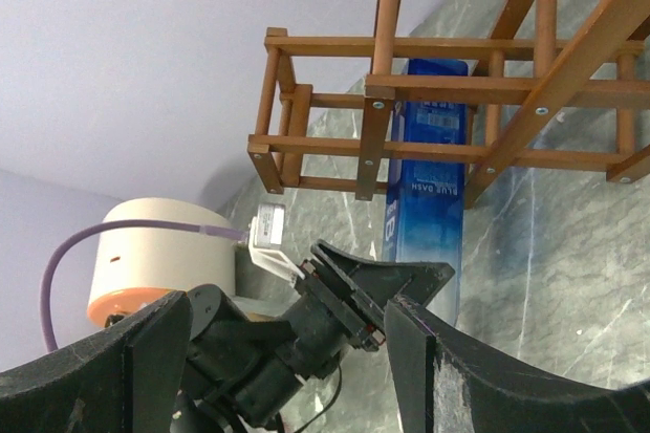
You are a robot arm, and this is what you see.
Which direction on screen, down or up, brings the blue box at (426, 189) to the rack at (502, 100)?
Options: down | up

up

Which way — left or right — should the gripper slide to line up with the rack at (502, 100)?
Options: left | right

right

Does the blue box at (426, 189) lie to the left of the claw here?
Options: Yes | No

No

